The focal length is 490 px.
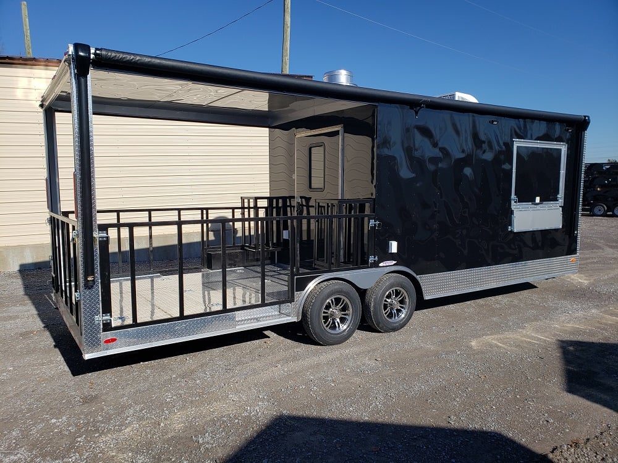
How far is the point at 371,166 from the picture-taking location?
208 inches

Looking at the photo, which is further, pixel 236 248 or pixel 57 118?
pixel 57 118

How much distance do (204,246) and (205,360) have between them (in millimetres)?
2508

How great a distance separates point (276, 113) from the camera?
22.2 ft

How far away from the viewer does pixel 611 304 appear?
22.7 ft

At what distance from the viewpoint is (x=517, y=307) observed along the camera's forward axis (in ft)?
22.0

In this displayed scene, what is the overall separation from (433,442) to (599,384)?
6.31 ft

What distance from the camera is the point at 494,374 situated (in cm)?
436

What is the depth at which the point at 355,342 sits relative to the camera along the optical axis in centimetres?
519

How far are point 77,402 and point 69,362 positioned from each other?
0.96 m

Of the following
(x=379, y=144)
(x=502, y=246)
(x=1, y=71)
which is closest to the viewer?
(x=379, y=144)

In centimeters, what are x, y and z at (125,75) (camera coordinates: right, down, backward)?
(-150, -128, -399)

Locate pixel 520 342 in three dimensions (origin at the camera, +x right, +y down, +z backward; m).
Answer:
(2.26, 1.19, -5.21)

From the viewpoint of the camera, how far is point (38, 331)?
18.1 ft

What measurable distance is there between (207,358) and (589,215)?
23.1m

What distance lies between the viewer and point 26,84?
867 centimetres

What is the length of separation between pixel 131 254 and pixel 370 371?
2306 mm

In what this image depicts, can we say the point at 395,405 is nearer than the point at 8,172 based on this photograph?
Yes

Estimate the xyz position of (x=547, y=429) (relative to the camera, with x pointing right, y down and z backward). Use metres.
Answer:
(1.67, 1.39, -3.42)

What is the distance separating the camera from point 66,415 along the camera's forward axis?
355cm

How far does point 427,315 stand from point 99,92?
4.67 metres

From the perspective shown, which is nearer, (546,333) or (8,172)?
(546,333)

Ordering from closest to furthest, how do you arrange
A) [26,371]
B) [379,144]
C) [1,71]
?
1. [26,371]
2. [379,144]
3. [1,71]
